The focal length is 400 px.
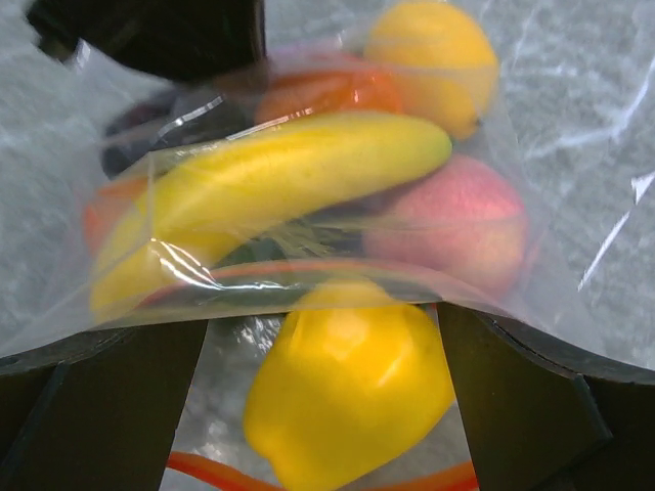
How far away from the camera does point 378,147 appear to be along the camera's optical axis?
0.500 feet

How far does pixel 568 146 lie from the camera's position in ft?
0.835

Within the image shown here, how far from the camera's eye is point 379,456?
14.2cm

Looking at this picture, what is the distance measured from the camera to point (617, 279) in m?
0.226

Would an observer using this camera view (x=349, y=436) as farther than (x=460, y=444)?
No

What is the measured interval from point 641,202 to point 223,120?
24.7 cm

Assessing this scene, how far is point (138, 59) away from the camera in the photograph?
0.159 meters

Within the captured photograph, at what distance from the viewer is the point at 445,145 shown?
17.2 centimetres

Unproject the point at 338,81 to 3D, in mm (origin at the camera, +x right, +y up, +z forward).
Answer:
(1, 75, 185)

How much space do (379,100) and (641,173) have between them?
184 millimetres

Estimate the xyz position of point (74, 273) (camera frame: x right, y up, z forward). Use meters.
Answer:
(-0.143, -0.016, 0.218)

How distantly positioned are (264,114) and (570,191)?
0.620ft

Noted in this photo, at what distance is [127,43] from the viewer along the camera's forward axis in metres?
0.151

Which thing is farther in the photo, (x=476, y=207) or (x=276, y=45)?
(x=276, y=45)

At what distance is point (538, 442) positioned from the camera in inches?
2.97

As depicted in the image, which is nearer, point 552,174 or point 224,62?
point 224,62

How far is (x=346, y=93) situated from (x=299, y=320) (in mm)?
104

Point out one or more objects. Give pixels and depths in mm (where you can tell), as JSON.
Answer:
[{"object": "yellow pepper", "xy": [348, 389], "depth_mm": 140}, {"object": "red-orange zip strip", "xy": [297, 266]}]
